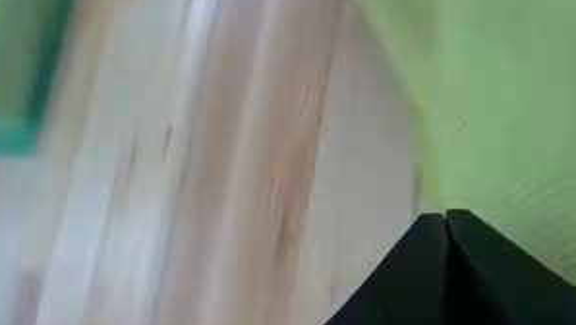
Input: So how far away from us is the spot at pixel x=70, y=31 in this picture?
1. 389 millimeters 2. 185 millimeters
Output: 1
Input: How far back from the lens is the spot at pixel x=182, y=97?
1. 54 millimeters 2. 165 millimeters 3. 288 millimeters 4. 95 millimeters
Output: 3
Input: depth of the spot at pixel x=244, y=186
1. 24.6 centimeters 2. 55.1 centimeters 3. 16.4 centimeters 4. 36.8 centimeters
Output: 1
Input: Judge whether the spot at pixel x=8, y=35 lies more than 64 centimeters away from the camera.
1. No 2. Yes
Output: 1
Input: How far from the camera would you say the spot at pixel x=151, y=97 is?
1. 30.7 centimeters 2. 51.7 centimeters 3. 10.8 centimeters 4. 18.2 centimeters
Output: 1
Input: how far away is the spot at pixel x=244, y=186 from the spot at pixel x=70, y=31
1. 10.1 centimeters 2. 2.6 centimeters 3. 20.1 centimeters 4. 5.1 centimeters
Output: 3
